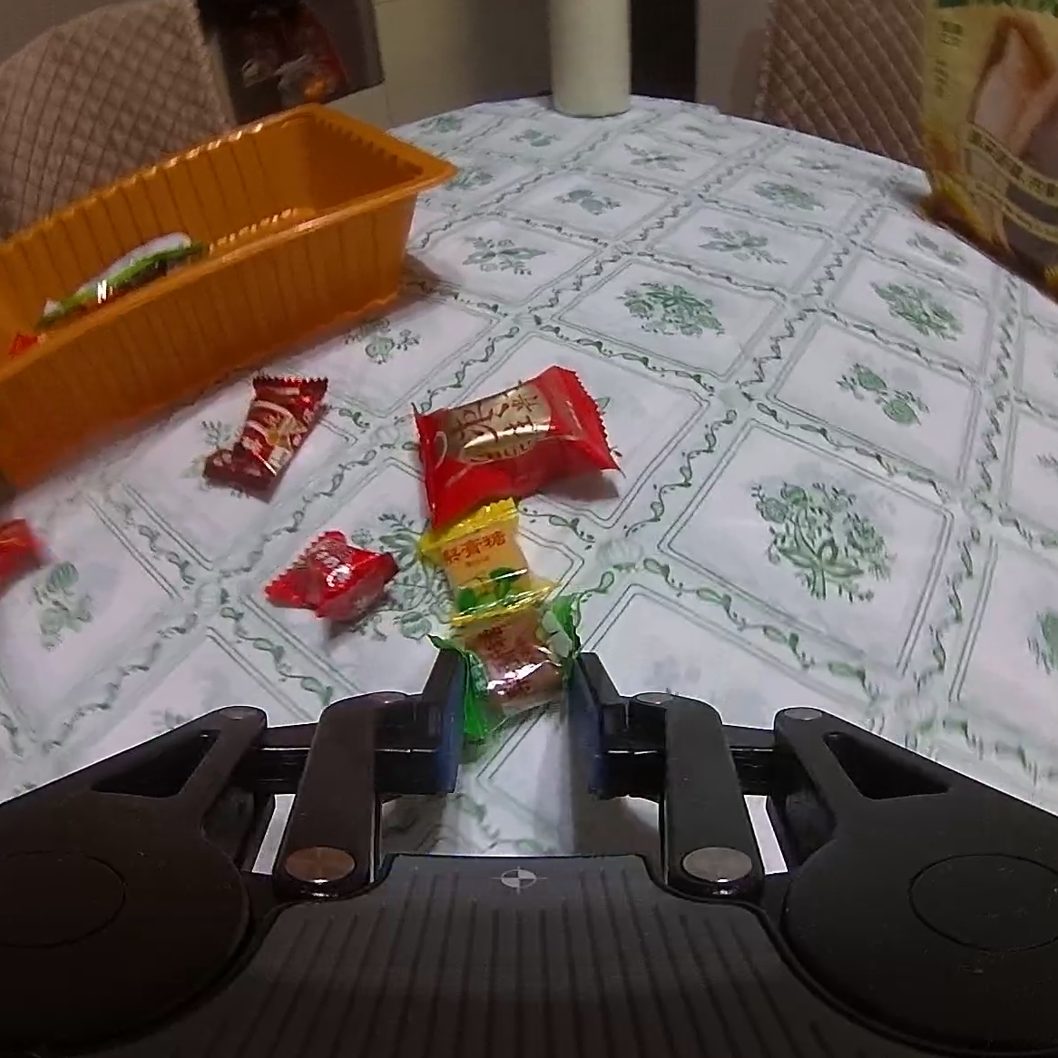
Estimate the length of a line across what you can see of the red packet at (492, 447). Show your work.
Real size ≈ 6.1 cm
Opposite edges: (423, 471), (599, 412)
Size in the image = √((599 − 423)² + (471 − 412)²) = 186 px
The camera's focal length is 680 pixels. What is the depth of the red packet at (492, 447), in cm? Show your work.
Distance = focal length × real size / size in the image = 680 × 6.1 / 186 = 22.3 cm
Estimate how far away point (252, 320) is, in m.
0.272
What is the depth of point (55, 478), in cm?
25.1
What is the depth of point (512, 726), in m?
0.169
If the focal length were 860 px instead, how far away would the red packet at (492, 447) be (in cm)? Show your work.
Distance = focal length × real size / size in the image = 860 × 6.1 / 186 = 28.2 cm
